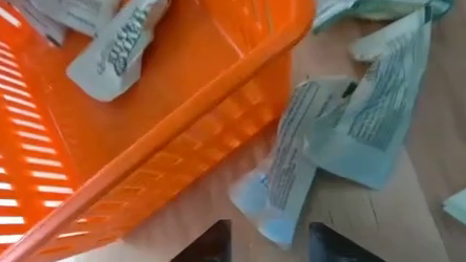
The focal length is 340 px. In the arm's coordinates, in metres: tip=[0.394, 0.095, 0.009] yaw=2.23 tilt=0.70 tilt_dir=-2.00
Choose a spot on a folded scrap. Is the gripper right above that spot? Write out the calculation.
Folded scrap: at (289, 173)
Spot straight below the gripper: (276, 241)
Gap right in the picture ≈ 0.006 m
Gap up in the picture ≈ 0.022 m
Picture right, in the arm's axes = (cos(yaw), sin(yaw)) = (cos(2.23), sin(2.23)) = (-0.612, 0.790)
Picture up, in the arm's axes = (-sin(yaw), cos(yaw)) = (-0.790, -0.612)
Move = gap right × picture right + gap up × picture up = 0.006 × (-0.612, 0.790) + 0.022 × (-0.790, -0.612) = (-0.021, -0.009) m
New position = tip + move = (0.394, 0.095) + (-0.021, -0.009) = (0.373, 0.086) m
Length of the move = √((-0.021)² + (-0.009)²) = 0.023 m
Lined up (within 0.02 m)? 0.023 ≥ 0.02, so no
